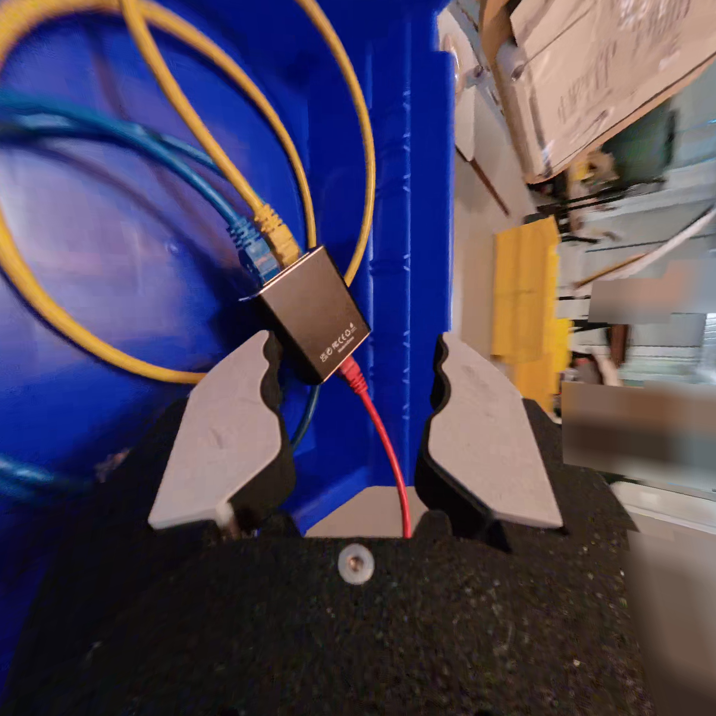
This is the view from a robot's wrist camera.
camera-to-switch at (314, 314) distance	15.5 centimeters
farther object (the surface at (266, 115) | the surface at (487, 664))	the surface at (266, 115)
camera depth of the surface at (63, 562)	5.2 centimeters
farthest of the surface at (99, 364) and the surface at (300, 12)	the surface at (300, 12)
sensor-to-surface at (180, 195) distance	15.1 centimeters
measured depth of the surface at (172, 245)	14.9 centimeters
direct distance the switch at (314, 314)–the surface at (300, 12)	17.0 centimeters
range the surface at (172, 245) to the surface at (266, 115)	10.5 centimeters
